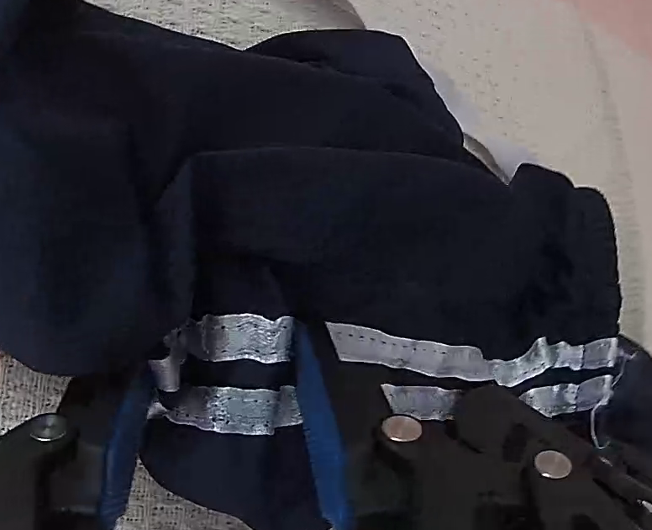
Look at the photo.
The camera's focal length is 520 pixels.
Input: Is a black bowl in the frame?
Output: no
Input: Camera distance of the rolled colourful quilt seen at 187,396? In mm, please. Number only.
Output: not visible
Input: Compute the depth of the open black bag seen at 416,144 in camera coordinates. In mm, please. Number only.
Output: not in this picture
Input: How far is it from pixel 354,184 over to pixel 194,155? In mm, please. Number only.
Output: 36
